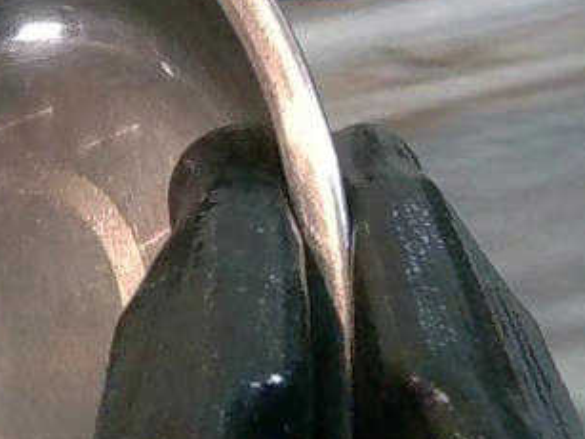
### Which one is farther, camera-wise: the spot at pixel 100,69 or the spot at pixel 321,168?
The spot at pixel 100,69.

### Which one is farther, camera-wise: the spot at pixel 54,149 or the spot at pixel 294,241?
The spot at pixel 54,149.

### The spot at pixel 132,132 — depth in centimetres? No need to be exact.
About 13 cm.

### How far is the spot at pixel 100,69 from the spot at pixel 31,188 in centimetres? No need to be exact.
About 3 cm.

